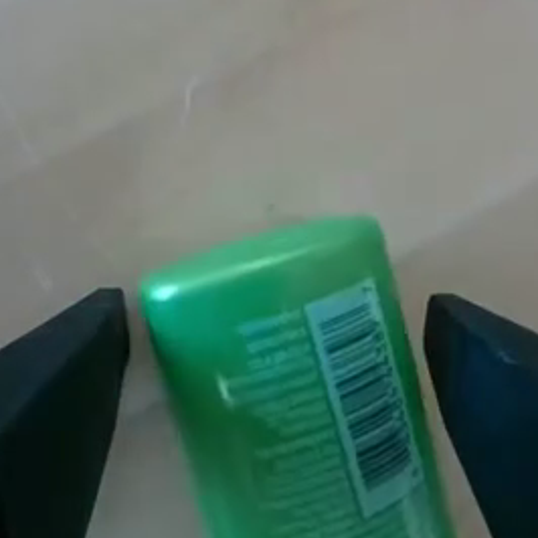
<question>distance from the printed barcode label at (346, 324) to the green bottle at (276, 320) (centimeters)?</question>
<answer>1.0 cm.</answer>
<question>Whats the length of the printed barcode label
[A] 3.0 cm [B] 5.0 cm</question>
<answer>[A]</answer>
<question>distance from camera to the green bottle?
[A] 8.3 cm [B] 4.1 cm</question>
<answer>[A]</answer>
